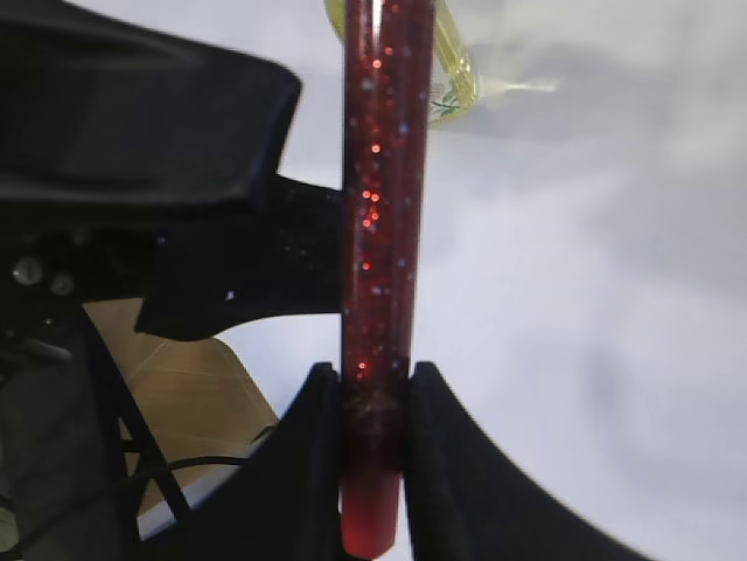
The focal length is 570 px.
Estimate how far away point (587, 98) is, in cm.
39.8
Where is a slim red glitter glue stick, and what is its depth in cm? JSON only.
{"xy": [388, 32], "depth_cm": 8.4}
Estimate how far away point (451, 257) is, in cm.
41.6
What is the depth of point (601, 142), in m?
0.389
